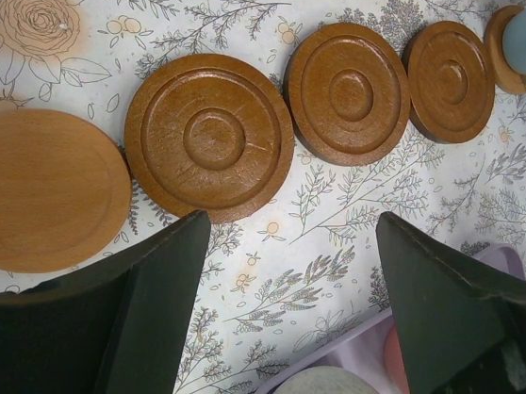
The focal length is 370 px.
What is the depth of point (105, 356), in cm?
7.0
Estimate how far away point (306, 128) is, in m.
0.262
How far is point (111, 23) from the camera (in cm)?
21.8
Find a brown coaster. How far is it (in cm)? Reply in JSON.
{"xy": [346, 85], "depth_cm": 28.2}
